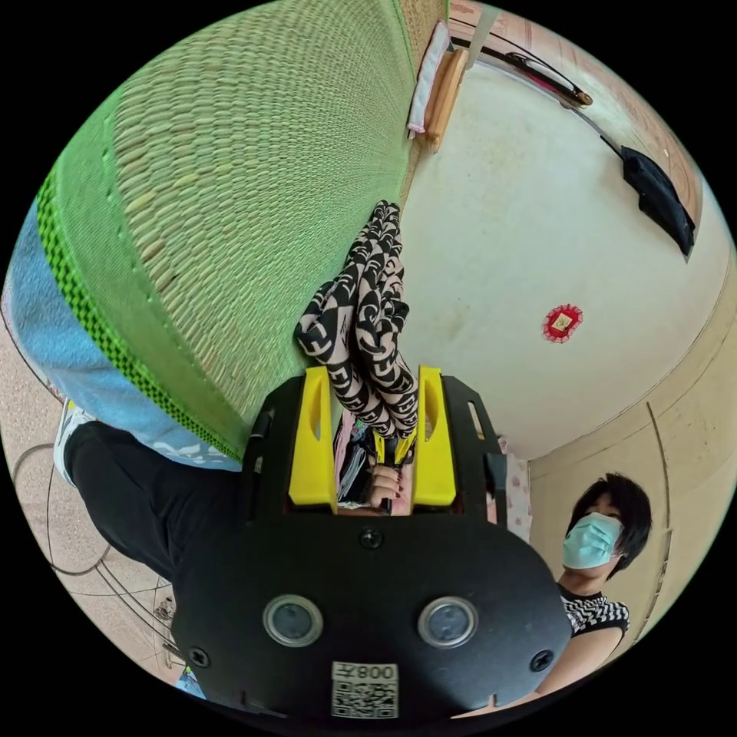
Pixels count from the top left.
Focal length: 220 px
range to the spot at pixel (321, 567): 4 cm
front-most of the spot at pixel (432, 486), the spot at pixel (498, 548): The spot at pixel (498, 548)
d(the spot at pixel (432, 486), the spot at pixel (321, 567)): 4 cm
depth reading for the spot at pixel (416, 523): 5 cm
